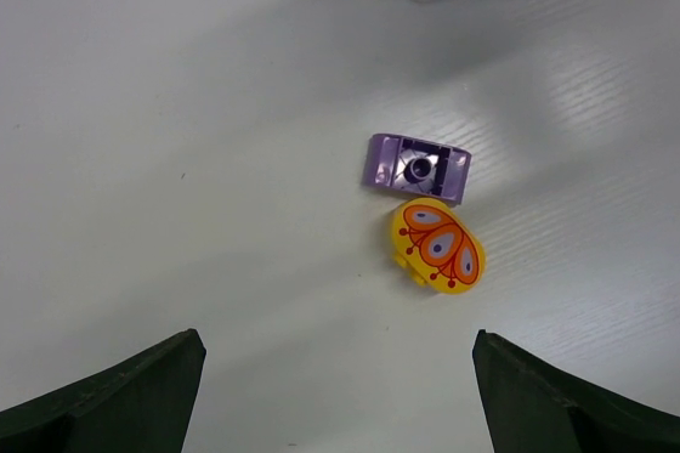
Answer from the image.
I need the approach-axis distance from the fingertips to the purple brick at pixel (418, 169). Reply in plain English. Along where the gripper points, the separation between its tips and the purple brick at pixel (418, 169) is 0.153 m.
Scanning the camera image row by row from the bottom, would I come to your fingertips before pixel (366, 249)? Yes.
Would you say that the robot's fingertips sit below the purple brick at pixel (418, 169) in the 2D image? Yes.
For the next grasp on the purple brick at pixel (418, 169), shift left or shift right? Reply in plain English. To bring the tool in line with the purple brick at pixel (418, 169), nudge it right.
